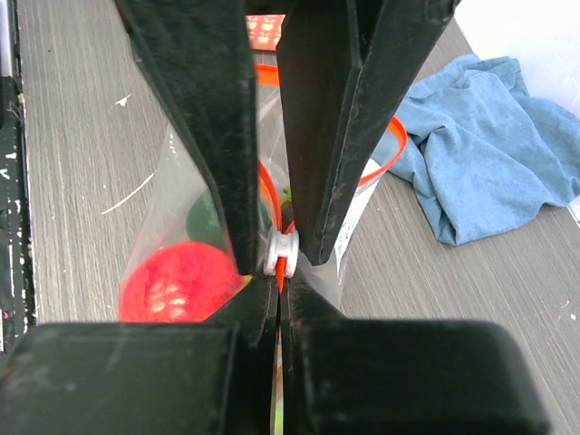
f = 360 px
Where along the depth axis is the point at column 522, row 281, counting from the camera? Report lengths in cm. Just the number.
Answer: 46.2
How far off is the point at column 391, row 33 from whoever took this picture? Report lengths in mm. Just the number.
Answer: 63
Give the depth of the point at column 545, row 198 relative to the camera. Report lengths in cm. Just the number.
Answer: 48.8
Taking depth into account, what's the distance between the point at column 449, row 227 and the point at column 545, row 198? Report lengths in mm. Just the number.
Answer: 166
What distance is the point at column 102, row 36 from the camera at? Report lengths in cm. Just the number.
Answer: 44.3
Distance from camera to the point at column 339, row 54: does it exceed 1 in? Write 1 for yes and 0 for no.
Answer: 1
